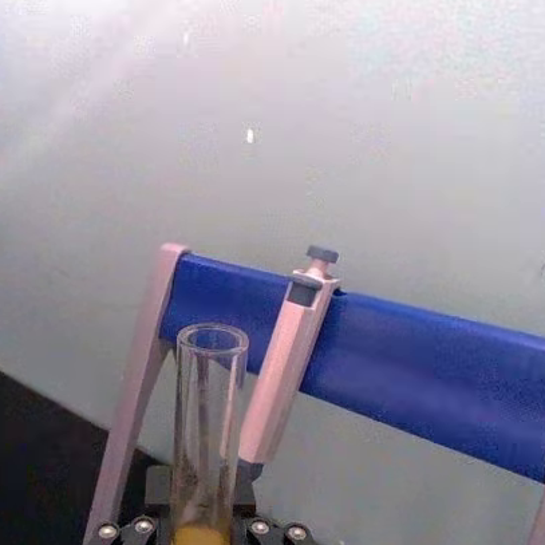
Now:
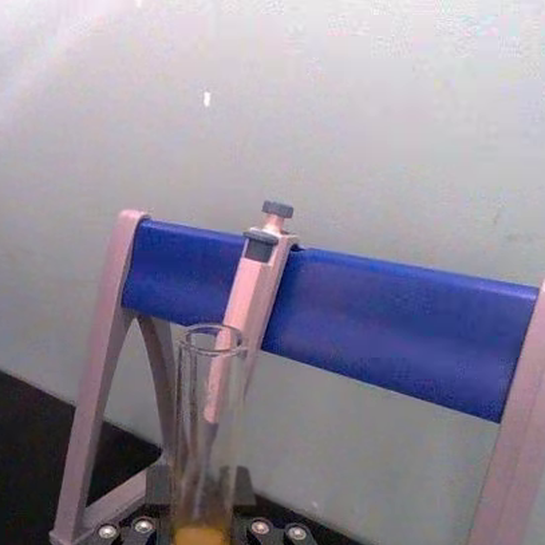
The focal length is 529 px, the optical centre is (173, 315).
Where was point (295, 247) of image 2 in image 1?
[337, 291]
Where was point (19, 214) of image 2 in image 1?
[57, 238]
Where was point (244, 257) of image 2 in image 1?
[287, 300]
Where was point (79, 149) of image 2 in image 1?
[120, 178]
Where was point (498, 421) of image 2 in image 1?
[544, 481]
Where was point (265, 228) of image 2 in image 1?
[309, 272]
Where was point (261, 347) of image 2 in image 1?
[300, 388]
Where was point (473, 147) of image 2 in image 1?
[518, 198]
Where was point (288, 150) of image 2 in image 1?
[330, 191]
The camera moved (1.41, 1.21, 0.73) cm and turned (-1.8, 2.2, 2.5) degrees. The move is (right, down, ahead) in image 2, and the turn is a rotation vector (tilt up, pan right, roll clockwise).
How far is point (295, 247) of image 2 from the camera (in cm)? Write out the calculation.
In image 1: (337, 291)
Lens distortion: small
Corrected for the turn = (337, 291) rotated by (1.8, -2.2, -2.5) degrees = (314, 268)
Parallax in y = 268 - 247 = 21 px
Pixels from centre = 268 - 315 = -47 px
Depth = (focal length * move down - pixels from centre * move ahead) / parallax = (529 * 1.21 - (-47) * 0.73) / 21 = (640.09 - (-34.31)) / 21 = 674.4 / 21 = 32.1 cm
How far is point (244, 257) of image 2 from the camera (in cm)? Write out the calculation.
In image 1: (287, 300)
Lens distortion: small
Corrected for the turn = (287, 300) rotated by (1.8, -2.2, -2.5) degrees = (265, 279)
Parallax in y = 279 - 257 = 22 px
Pixels from centre = 279 - 315 = -36 px
Depth = (focal length * move down - pixels from centre * move ahead) / parallax = (529 * 1.21 - (-36) * 0.73) / 22 = (640.09 - (-26.28)) / 22 = 666.37 / 22 = 30.3 cm
